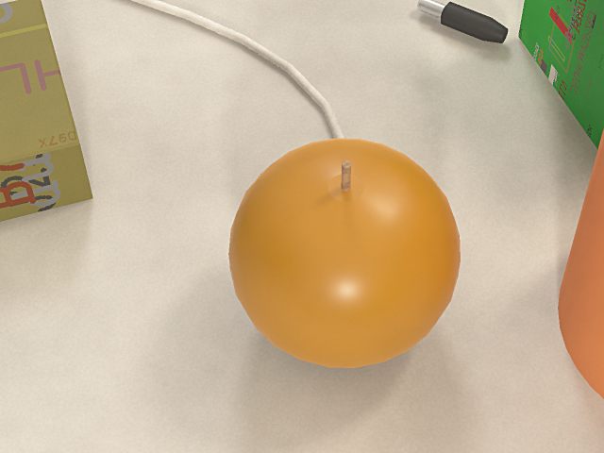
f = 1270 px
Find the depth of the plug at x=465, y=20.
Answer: approximately 46.0 cm
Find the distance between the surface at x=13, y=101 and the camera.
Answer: approximately 41.0 cm
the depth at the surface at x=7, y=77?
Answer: approximately 41.6 cm
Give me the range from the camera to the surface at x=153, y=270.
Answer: approximately 40.6 cm
